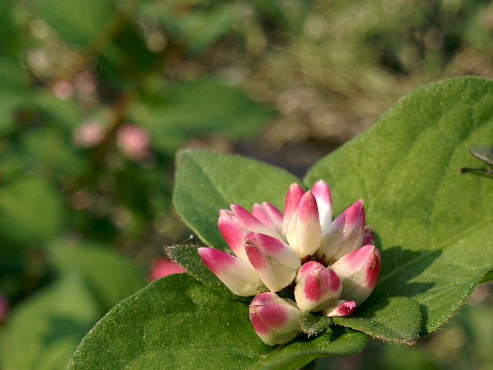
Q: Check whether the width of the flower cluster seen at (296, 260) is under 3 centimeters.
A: Yes
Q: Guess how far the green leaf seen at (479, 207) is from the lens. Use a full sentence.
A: In camera coordinates, the green leaf seen at (479, 207) has a depth of 5.8 centimeters.
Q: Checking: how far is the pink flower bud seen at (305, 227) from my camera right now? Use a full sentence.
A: From the lens, the pink flower bud seen at (305, 227) is about 5.2 centimeters away.
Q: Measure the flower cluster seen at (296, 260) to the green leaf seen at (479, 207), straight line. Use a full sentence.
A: The flower cluster seen at (296, 260) and the green leaf seen at (479, 207) are 1.6 centimeters apart.
